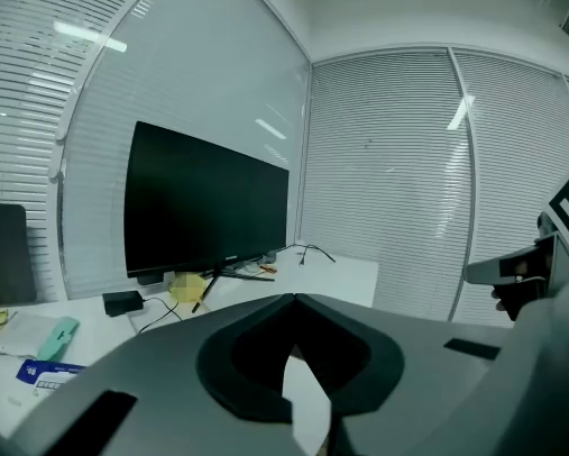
I'm trying to figure out if the point at x=415, y=270 or the point at x=208, y=218 is closer to the camera. Which?
point at x=208, y=218
Roughly how far is the point at x=213, y=172 from the point at x=323, y=128 in the actual scene, in cm?
103.1
nearer the camera? the point at x=323, y=128 or the point at x=157, y=128
point at x=157, y=128
